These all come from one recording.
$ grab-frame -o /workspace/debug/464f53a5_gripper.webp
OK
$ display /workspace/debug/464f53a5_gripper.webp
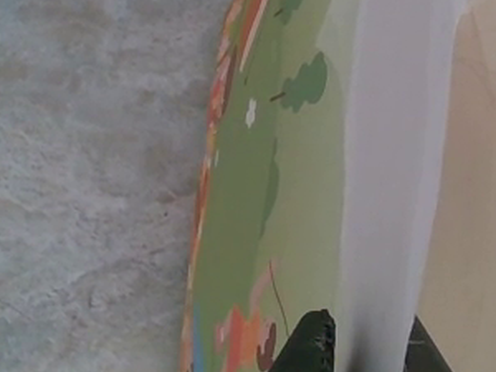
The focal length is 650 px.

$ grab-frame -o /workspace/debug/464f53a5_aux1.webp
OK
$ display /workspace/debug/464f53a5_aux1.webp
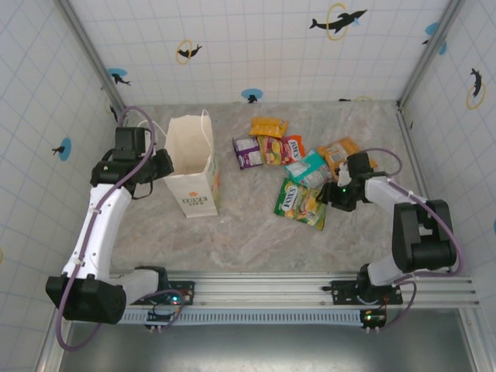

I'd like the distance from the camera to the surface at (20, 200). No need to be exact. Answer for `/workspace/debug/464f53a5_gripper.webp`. 312 millimetres.
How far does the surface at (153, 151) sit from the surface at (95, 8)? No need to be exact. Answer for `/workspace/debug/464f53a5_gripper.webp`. 75 millimetres.
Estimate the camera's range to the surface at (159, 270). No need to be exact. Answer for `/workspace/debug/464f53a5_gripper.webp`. 319 millimetres.
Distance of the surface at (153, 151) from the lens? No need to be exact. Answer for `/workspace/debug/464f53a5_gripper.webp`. 322 millimetres.
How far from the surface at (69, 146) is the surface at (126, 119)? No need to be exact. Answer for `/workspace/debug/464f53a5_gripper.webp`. 28 millimetres.
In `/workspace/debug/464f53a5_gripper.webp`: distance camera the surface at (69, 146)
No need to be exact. 316 millimetres.
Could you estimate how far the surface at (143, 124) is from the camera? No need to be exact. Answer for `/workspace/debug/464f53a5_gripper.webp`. 322 millimetres.
